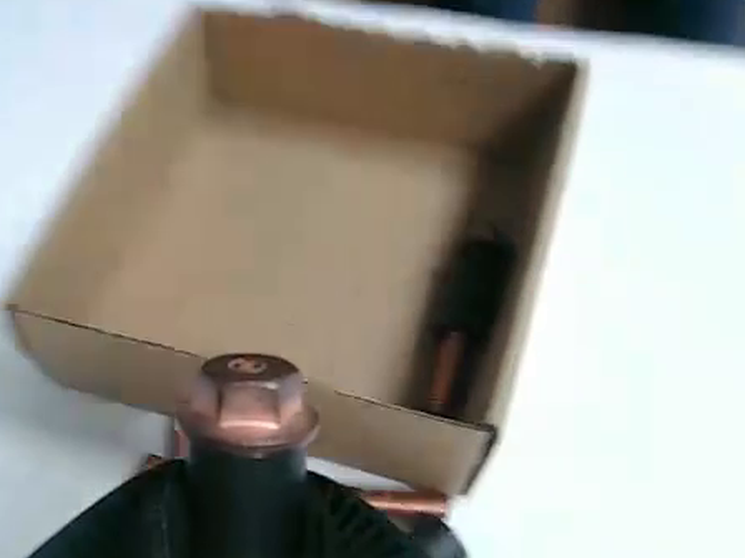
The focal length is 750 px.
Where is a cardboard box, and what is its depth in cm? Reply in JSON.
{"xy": [275, 201], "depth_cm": 31.9}
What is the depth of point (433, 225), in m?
0.31
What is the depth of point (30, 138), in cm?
35.3
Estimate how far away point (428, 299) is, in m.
0.29
